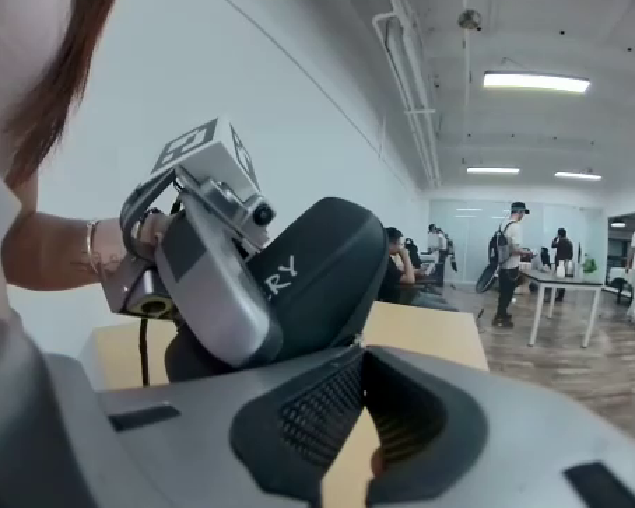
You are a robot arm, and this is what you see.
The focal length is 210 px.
> Estimate the camera's range to the point at column 456, row 273. (in feet) Leave out the unit.
14.1
> At what distance from the camera does the point at column 519, row 322 appear? (in feet) Leave out the unit.
6.5
> Say which is nearer to the lens: the point at column 276, row 291 or the point at column 451, row 212.
point at column 276, row 291
> what depth is the point at column 554, row 146 at
(in feet) Leave out the unit.
8.1
> camera to the point at column 325, row 205 distance pls
(in feet) Leave out the unit.
0.4
